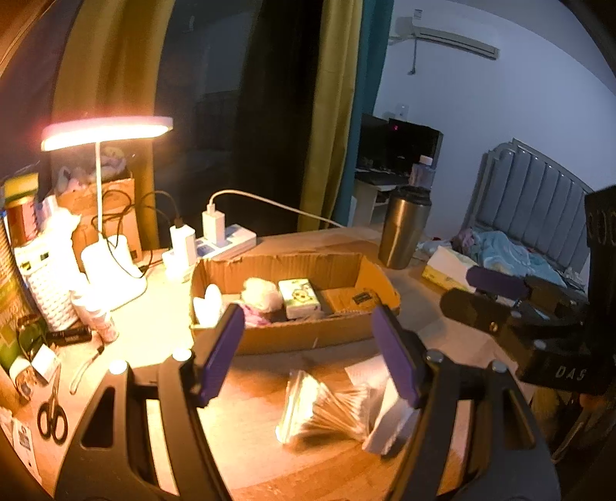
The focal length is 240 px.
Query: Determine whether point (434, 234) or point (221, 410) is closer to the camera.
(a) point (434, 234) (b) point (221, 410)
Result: b
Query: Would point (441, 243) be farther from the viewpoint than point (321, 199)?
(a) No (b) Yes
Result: a
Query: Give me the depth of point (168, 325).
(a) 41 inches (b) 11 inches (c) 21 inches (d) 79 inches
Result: b
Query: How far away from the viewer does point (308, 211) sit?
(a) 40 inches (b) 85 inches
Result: a
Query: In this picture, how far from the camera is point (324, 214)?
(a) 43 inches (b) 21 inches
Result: a
